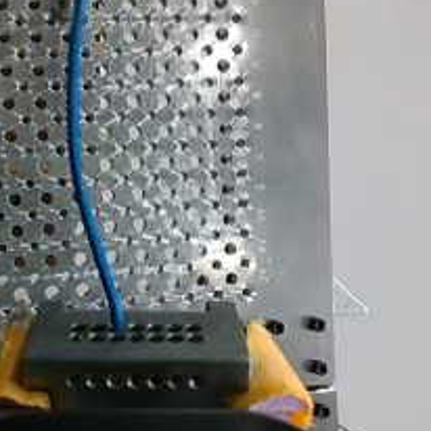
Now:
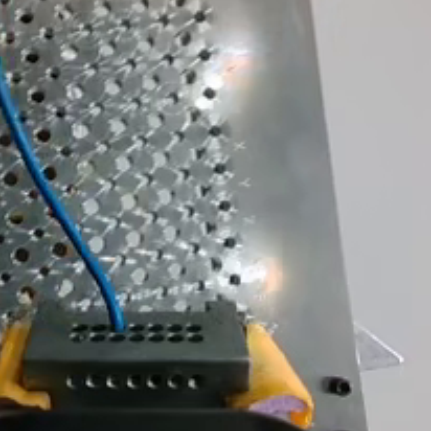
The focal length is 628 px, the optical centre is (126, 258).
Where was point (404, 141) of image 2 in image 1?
[387, 135]
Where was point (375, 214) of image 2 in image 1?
[358, 192]
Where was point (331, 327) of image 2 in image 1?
[315, 278]
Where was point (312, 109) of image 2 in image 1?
[318, 102]
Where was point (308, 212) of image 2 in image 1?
[307, 184]
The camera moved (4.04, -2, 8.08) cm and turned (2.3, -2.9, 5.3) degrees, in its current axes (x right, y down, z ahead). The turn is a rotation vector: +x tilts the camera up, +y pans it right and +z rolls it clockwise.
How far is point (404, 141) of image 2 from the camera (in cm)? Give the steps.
In image 1: (387, 135)
Lens distortion: small
With the camera's turn undone = (387, 135) rotated by (-2.3, 2.9, -5.3) degrees = (411, 133)
Disparity in y = 133 - 141 = -8 px, too small to triangulate
Depth ≈ 36.1 cm
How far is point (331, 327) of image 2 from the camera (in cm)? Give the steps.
In image 1: (315, 278)
Lens distortion: small
With the camera's turn undone = (315, 278) rotated by (-2.3, 2.9, -5.3) degrees = (353, 284)
Disparity in y = 284 - 327 = -43 px
Pixels from centre = 284 - 258 = 26 px
Depth = (focal length · move down - pixels from centre · move ahead) / disparity = (628 · (-2) - 26 · 8.08) / (-43) = (-1256 - 210.08) / (-43) = -1466.08 / (-43) = 34.1 cm
